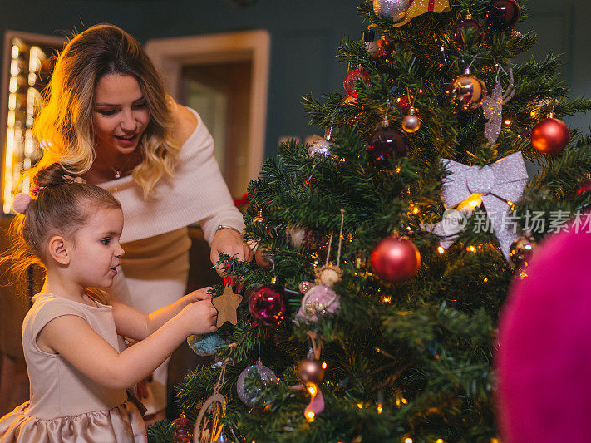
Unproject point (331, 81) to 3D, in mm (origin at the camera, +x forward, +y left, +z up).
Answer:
(3770, -263, 1034)

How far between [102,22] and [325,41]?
1955 millimetres

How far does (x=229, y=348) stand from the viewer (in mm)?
896

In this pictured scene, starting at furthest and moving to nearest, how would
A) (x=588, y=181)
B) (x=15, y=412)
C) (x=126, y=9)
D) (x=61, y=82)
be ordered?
(x=126, y=9) > (x=61, y=82) > (x=15, y=412) > (x=588, y=181)

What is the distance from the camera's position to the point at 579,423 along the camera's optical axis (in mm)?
414

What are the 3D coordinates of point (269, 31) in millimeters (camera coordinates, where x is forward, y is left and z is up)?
(3988, 201, 1476)

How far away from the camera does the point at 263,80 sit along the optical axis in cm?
398

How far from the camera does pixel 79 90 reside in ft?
4.31

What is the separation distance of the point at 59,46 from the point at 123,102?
10.2 ft

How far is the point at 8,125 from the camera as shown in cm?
380

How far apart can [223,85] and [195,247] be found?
4489mm

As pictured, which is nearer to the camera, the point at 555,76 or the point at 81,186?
the point at 555,76

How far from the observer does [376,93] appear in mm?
811

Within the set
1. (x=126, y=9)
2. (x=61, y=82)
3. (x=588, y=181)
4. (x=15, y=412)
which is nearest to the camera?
(x=588, y=181)

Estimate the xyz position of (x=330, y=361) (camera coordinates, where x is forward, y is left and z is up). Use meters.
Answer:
(0.90, -0.06, -0.25)

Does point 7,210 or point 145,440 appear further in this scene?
point 7,210

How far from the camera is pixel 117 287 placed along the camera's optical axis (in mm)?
1378

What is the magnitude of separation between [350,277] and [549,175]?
0.34 meters

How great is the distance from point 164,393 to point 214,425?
2.20 ft

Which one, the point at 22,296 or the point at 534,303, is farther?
the point at 22,296

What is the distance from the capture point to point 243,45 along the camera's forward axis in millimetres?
4069

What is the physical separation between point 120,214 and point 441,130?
0.68m

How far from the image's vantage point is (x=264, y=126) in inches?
157
